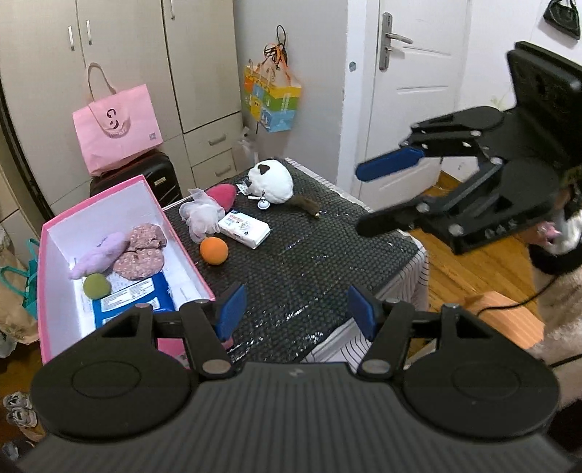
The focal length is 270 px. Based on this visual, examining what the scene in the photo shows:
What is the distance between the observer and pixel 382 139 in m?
1.05

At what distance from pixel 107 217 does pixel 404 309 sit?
0.46 m

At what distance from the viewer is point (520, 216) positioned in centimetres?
10.2

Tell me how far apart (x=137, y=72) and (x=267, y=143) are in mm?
718

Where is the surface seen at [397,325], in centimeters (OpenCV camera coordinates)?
(3.6, 3.5, 8.6)

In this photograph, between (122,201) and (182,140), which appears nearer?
(122,201)

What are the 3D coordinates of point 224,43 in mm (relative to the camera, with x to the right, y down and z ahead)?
(-322, -838, 1018)

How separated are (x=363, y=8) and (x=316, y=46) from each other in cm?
21.7

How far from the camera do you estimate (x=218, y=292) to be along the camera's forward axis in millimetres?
361

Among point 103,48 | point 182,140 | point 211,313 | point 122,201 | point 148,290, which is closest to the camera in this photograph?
point 211,313

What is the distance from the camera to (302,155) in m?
1.14

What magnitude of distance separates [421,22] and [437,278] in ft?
3.78

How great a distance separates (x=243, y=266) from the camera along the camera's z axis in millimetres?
396

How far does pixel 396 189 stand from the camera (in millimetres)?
1362

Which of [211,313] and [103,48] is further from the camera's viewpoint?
[103,48]

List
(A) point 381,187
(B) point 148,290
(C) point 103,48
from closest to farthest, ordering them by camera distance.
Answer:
(B) point 148,290 → (C) point 103,48 → (A) point 381,187

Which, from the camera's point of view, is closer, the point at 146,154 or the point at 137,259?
the point at 137,259

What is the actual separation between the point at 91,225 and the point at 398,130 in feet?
3.76

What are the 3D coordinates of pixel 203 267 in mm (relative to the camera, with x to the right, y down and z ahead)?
(-137, 64, 392)

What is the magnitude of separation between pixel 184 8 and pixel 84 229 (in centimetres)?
100.5

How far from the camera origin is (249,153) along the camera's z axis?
4.369 feet

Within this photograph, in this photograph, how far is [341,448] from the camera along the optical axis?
0.111 ft

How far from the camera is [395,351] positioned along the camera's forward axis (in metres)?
0.07
